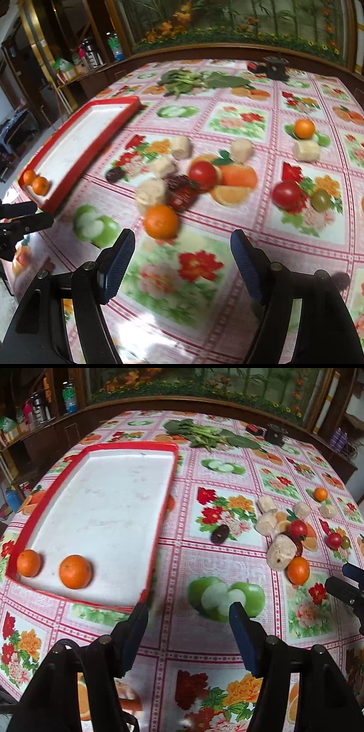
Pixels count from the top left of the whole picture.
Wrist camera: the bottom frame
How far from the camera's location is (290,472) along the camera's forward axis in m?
0.329

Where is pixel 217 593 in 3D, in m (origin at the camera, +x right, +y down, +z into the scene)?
(0.037, 0.045, 0.173)

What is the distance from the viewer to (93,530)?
0.202 m

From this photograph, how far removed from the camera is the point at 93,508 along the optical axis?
0.222 meters

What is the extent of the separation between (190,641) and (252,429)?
59.9cm

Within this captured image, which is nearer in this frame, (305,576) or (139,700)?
(139,700)

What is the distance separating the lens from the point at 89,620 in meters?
0.148

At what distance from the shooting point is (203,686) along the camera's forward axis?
4.74 inches

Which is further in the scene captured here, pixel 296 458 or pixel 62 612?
pixel 296 458

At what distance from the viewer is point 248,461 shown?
1.048ft

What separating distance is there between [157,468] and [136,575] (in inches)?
7.79

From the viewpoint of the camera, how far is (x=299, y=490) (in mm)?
291

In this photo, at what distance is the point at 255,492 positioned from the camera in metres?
0.264

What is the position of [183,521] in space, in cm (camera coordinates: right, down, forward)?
(0.2, -3.6, 21.9)

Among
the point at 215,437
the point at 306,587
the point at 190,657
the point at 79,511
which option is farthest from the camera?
the point at 215,437

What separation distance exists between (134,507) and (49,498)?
15.8cm

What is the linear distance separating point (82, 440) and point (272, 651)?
569 mm
